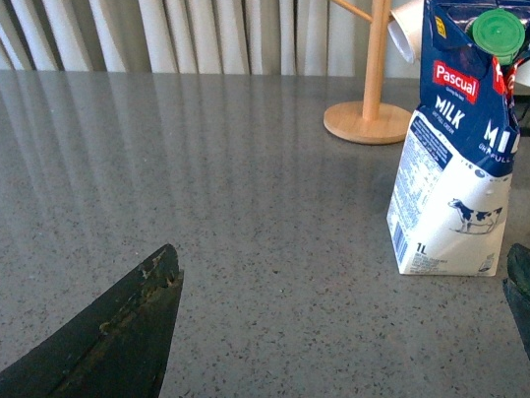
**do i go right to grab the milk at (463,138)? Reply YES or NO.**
YES.

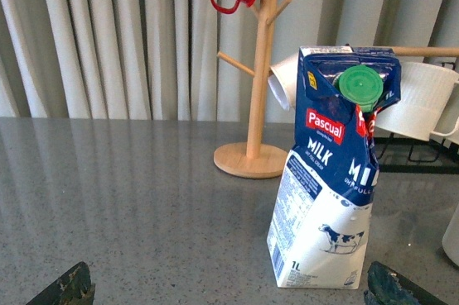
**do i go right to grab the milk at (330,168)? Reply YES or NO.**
YES.

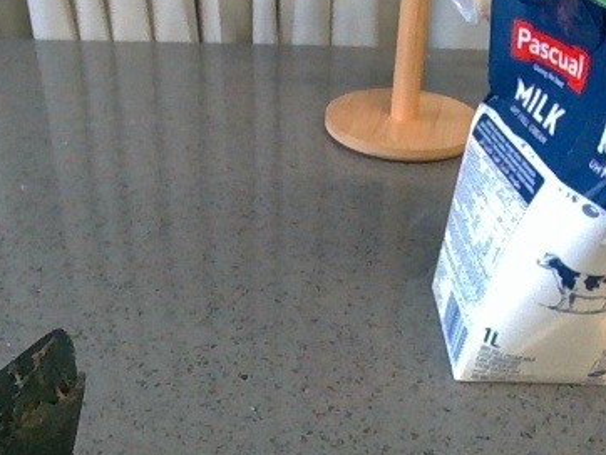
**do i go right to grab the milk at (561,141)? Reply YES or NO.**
YES.

